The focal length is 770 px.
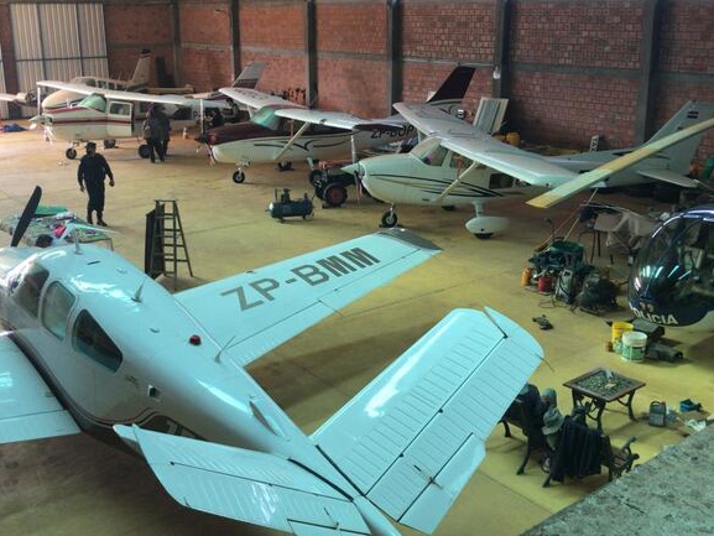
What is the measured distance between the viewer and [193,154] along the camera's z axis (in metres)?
24.3

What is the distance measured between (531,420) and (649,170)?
8909mm

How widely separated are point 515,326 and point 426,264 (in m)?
7.16

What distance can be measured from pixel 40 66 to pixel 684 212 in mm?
29792

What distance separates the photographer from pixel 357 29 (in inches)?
990

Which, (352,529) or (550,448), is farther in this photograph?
(550,448)

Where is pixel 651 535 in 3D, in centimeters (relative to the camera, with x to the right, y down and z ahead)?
(83, 75, 216)

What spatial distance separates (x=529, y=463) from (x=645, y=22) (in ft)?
44.4

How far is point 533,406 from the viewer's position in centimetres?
713

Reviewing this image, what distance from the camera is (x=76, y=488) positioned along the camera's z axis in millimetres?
6994

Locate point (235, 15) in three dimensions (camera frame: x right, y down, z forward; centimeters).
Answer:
(-486, -1011, 3072)

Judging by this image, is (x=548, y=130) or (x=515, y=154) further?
(x=548, y=130)

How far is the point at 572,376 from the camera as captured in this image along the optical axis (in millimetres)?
9057

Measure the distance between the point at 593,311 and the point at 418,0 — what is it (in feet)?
48.4

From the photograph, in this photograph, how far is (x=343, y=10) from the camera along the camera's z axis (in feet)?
84.0

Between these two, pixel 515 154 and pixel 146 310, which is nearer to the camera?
pixel 146 310

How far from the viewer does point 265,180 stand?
20365 millimetres

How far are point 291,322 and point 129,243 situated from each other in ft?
23.8

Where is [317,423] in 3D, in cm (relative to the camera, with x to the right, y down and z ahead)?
(-42, 165, 812)

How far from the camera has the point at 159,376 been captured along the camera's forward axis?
6.20 meters

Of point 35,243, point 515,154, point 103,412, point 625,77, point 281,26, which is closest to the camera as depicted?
point 103,412

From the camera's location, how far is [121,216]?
1653cm

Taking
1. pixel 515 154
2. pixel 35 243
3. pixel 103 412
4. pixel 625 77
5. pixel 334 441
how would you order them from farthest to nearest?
pixel 625 77, pixel 515 154, pixel 35 243, pixel 103 412, pixel 334 441
